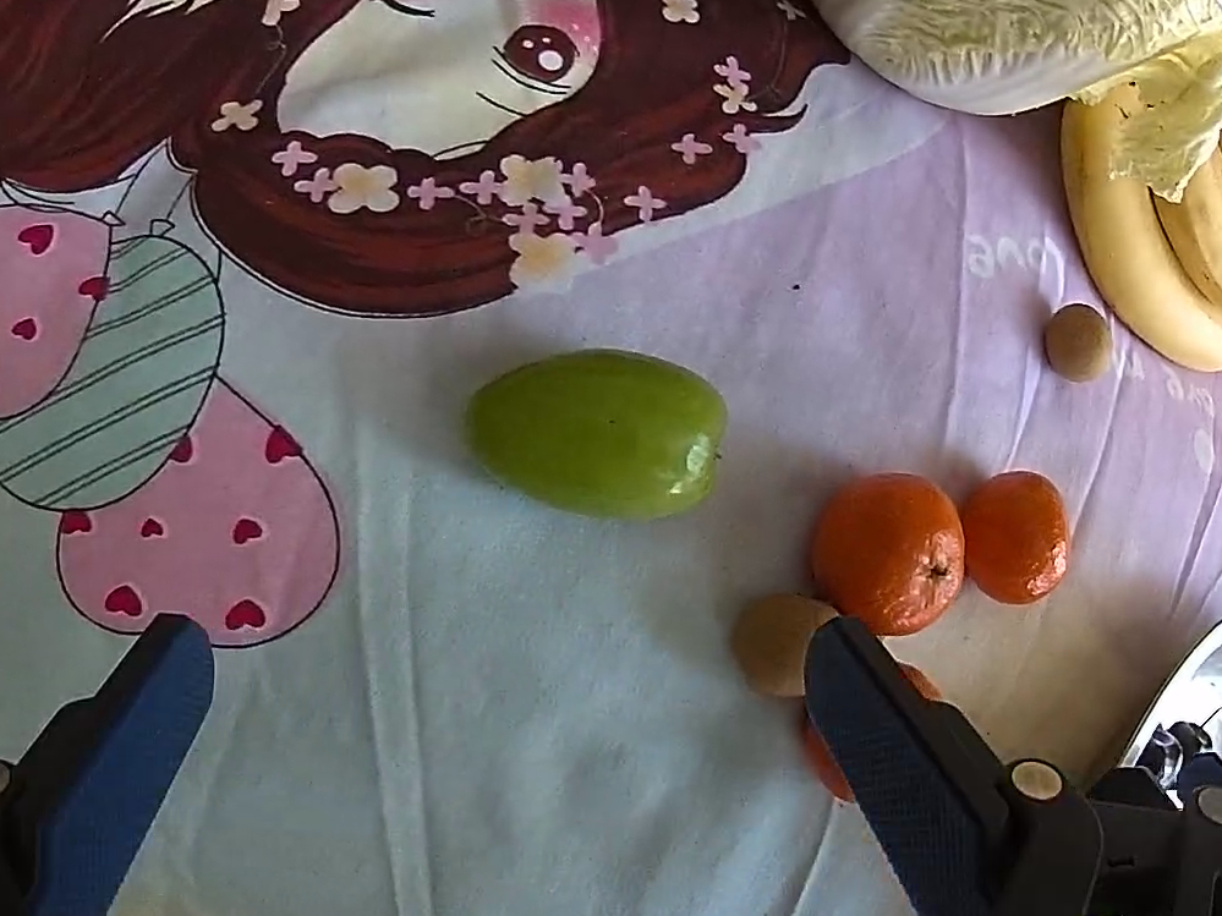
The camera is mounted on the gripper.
Up or down in the image: which way must the green fruit at (597, 433) move to reach the small brown fruit at (778, 641)?
=> Down
In the robot's view, is the green fruit at (597, 433) narrower than 7 centimeters? (Y/N)
=> Y
